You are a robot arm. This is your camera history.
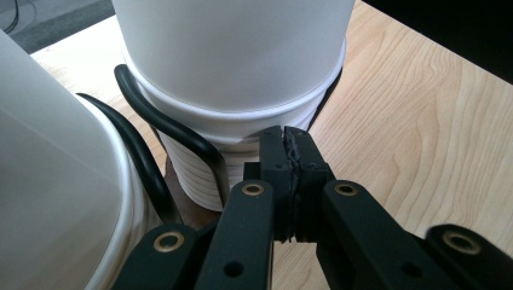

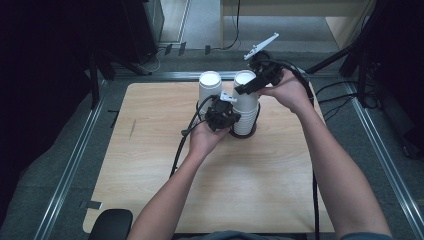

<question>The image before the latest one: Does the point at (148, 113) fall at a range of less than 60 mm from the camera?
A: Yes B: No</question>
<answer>B</answer>
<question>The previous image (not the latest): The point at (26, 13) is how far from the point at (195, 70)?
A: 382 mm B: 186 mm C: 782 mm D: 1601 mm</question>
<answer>D</answer>
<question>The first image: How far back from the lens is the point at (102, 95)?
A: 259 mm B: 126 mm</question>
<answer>A</answer>
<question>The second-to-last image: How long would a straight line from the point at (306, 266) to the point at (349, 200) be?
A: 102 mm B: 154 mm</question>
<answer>B</answer>
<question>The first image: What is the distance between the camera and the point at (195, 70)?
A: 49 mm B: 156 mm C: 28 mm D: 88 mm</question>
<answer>D</answer>
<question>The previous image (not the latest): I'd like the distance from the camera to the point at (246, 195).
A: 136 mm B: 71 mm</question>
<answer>B</answer>
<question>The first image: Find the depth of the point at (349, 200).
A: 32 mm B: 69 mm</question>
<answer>B</answer>
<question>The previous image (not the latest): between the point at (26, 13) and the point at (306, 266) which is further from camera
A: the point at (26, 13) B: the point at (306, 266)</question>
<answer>A</answer>
